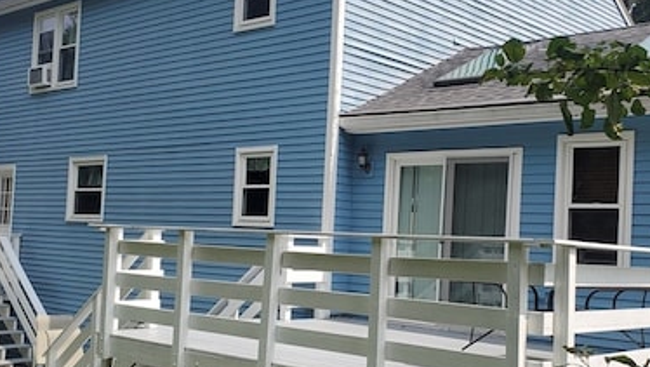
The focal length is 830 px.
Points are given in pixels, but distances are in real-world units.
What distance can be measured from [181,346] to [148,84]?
6.32 meters

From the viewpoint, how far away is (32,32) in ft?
49.7

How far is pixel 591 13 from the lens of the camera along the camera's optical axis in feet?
48.8

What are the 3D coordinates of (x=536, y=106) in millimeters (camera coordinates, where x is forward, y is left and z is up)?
(8434, -2140, 774)

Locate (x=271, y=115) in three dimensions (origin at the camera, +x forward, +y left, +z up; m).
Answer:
(10.80, 0.68, 0.87)

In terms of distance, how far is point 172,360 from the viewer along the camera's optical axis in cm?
726

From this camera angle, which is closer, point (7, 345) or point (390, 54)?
point (390, 54)

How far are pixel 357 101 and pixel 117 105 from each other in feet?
15.2

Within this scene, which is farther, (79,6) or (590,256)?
(79,6)

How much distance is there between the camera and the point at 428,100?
978cm

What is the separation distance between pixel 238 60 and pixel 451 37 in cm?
302

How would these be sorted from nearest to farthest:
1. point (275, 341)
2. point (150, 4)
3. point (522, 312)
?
point (522, 312) → point (275, 341) → point (150, 4)

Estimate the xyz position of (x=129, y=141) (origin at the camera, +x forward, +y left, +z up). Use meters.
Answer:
(12.88, 3.00, 0.64)

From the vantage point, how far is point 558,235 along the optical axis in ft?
28.3

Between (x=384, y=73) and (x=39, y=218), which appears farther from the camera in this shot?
(x=39, y=218)

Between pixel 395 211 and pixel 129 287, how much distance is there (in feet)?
11.2

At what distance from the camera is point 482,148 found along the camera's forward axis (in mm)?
9251

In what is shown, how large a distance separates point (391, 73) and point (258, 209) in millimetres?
2495

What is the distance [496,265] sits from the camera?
515 cm

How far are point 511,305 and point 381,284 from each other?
1025mm

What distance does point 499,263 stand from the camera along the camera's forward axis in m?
5.17

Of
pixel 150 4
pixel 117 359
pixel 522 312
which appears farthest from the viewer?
pixel 150 4

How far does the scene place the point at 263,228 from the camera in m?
10.8
